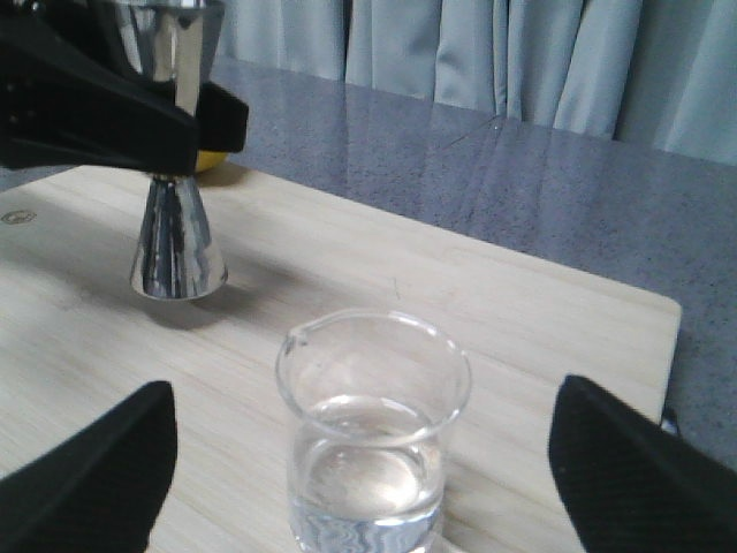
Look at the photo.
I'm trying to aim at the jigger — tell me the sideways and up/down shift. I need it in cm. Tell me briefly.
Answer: Shift 6.8 centimeters to the left and 7.4 centimeters up.
